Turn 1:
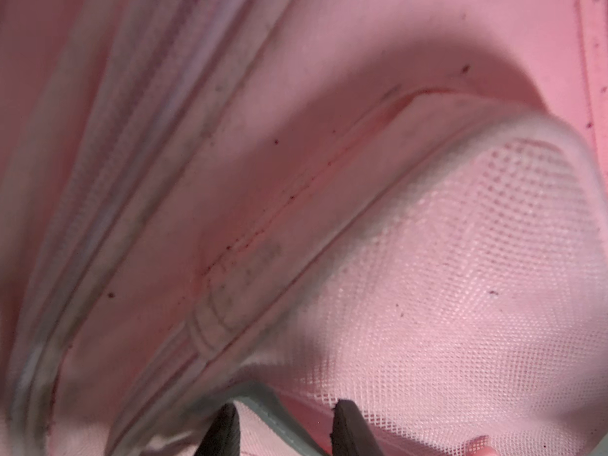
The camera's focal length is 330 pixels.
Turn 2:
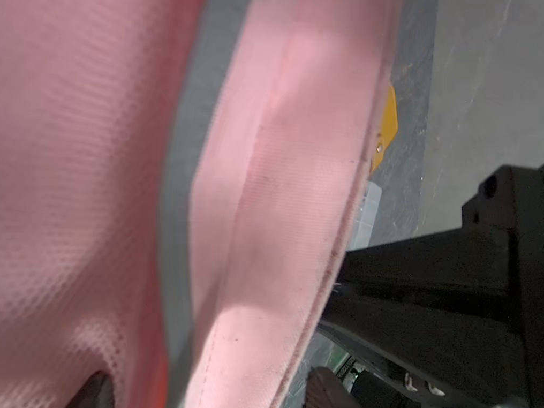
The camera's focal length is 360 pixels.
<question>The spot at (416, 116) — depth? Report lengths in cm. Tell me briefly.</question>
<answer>About 57.0 cm.</answer>
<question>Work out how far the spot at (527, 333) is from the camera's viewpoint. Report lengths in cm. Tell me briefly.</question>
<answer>Roughly 11.2 cm from the viewpoint.</answer>
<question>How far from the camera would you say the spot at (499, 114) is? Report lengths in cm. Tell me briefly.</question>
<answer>That's 61.2 cm.</answer>
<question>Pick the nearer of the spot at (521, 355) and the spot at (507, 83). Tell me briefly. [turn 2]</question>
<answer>The nearer one is the spot at (521, 355).</answer>
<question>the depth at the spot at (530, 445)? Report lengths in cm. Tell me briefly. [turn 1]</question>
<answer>That's 16.0 cm.</answer>
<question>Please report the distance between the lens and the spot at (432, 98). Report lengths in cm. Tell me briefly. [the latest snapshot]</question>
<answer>It's roughly 65.6 cm from the lens.</answer>
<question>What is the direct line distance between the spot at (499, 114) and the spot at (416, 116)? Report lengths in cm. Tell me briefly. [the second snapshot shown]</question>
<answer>13.9 cm</answer>
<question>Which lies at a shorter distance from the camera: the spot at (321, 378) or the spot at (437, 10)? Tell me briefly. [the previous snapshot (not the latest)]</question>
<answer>The spot at (437, 10), I think.</answer>
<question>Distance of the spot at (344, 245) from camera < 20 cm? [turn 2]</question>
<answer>Yes</answer>
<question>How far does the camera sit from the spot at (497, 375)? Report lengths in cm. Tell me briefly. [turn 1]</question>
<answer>The spot at (497, 375) sits about 12.9 cm away.</answer>
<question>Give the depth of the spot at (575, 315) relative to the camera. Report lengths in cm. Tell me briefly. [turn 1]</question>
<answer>The camera is 12.1 cm from the spot at (575, 315).</answer>
